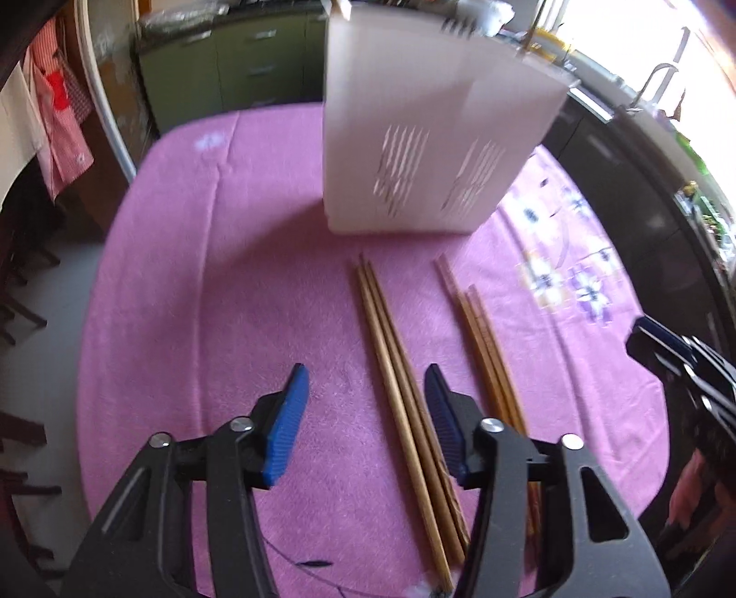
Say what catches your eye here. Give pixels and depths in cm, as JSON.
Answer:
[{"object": "pink tablecloth", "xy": [207, 276], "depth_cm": 18.4}, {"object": "white utensil holder", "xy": [428, 129], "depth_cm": 13.1}]

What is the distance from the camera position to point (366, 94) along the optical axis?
10.9 cm

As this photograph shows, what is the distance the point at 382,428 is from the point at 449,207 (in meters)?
0.16

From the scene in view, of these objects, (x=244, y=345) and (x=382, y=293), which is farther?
(x=382, y=293)

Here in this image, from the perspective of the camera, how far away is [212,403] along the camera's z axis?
0.15m

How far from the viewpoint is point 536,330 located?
0.648ft

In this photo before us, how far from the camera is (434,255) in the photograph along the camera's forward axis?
0.709 ft

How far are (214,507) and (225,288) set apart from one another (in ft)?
0.53

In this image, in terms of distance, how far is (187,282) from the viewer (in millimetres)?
180

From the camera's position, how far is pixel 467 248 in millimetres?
224

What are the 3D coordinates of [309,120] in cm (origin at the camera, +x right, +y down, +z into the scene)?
(-6.8, -22.1, 29.0)

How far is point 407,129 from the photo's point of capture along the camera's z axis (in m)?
0.13

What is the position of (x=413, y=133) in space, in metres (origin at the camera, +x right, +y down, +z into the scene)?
(0.026, -0.091, 0.133)

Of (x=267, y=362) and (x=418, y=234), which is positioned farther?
(x=418, y=234)

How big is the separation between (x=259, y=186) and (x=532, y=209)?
287mm

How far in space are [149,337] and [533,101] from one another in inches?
11.32

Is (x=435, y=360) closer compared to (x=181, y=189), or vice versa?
(x=435, y=360)

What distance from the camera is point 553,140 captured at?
0.62m
